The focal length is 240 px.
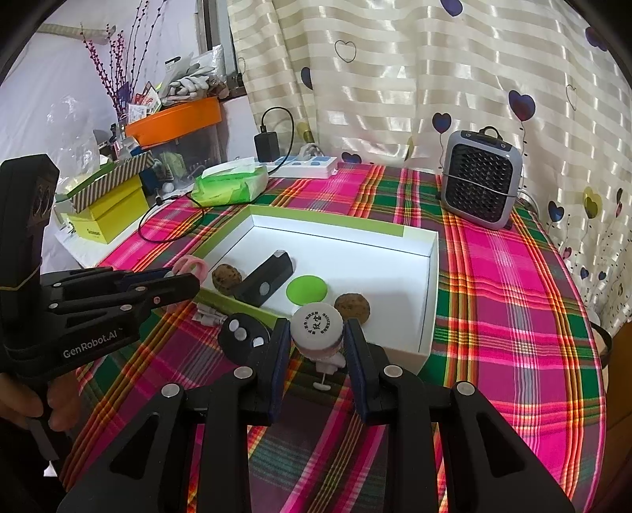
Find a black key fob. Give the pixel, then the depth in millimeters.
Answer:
(243, 339), 174 millimeters

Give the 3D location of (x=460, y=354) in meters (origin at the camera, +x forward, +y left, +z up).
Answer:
(0.165, -0.121, -0.075)

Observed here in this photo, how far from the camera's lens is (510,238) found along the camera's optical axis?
0.908 ft

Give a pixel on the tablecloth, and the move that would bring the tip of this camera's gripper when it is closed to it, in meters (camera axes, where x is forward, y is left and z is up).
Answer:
(514, 316), offset (0.052, -0.202, -0.016)

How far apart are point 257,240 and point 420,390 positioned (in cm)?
27.9

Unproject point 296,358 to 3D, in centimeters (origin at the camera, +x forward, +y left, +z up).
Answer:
(18.4, 1.5, -7.5)

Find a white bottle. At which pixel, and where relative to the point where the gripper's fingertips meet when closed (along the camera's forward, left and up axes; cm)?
[317, 328], offset (-1.2, 0.0, 0.5)

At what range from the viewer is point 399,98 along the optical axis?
385mm

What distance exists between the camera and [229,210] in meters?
0.393

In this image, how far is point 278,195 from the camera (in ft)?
1.356

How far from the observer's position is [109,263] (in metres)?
0.322

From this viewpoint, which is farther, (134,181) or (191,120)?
(191,120)

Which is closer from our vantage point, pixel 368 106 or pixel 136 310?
pixel 136 310

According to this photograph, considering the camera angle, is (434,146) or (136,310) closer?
(136,310)

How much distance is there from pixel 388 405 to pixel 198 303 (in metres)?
0.200

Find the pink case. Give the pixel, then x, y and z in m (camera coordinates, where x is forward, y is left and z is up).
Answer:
[192,266], at (0.168, 0.093, -0.002)

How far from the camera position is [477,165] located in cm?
25.9

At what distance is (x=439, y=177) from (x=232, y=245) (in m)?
0.433

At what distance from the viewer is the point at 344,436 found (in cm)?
13.3

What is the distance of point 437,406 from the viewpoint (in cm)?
6.2

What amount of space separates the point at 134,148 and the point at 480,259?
0.791 metres
